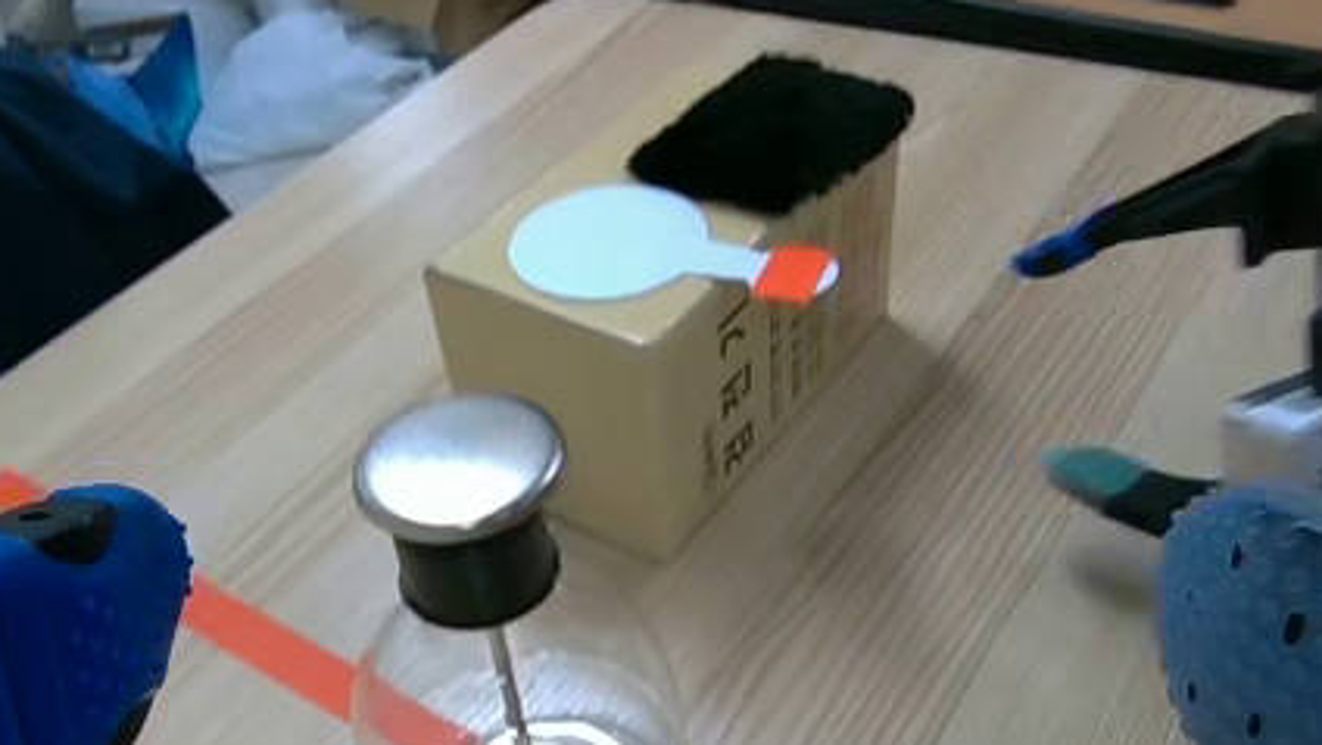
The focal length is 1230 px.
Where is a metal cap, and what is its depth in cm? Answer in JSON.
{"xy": [453, 472], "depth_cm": 27.4}
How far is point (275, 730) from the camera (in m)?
0.419
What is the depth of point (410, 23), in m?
2.343
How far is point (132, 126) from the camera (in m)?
1.973
